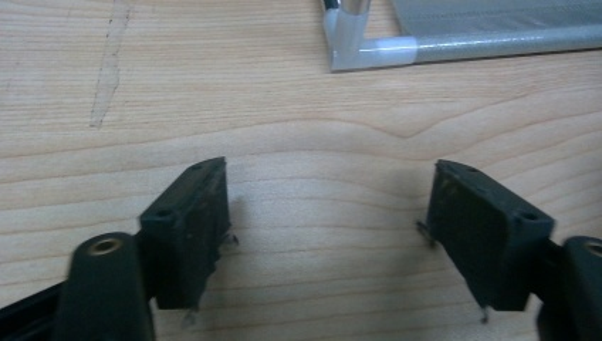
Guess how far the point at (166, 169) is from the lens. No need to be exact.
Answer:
approx. 0.11 metres
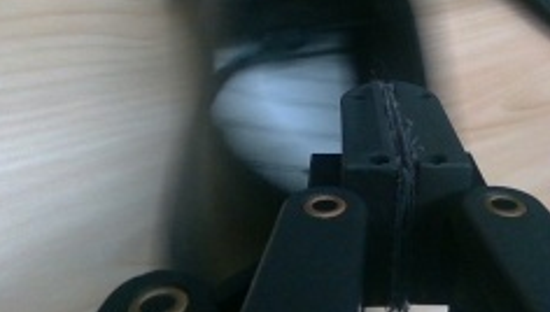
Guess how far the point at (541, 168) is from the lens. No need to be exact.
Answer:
approx. 0.26 metres
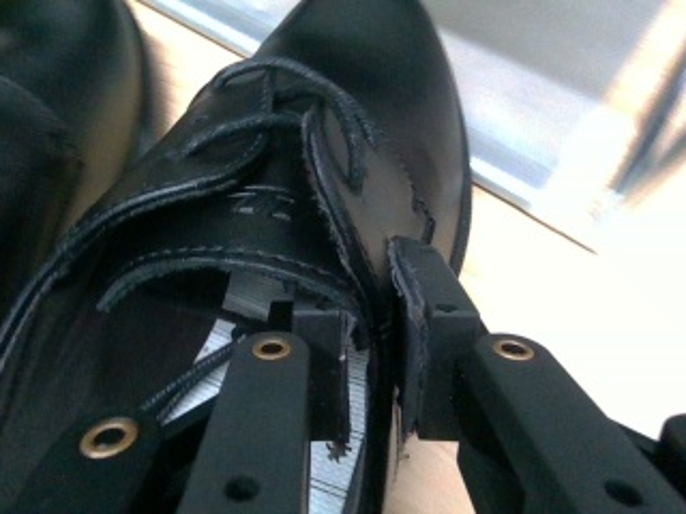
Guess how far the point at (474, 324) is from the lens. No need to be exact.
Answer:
approx. 0.08 metres
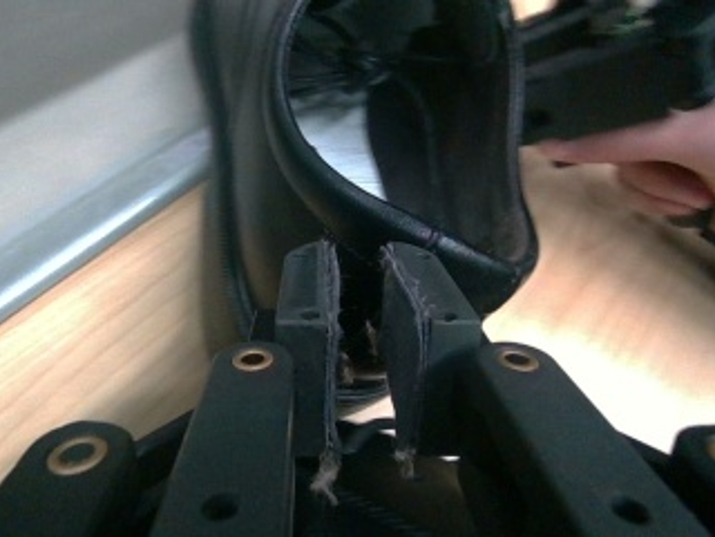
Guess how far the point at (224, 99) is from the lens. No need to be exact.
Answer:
approx. 0.21 metres
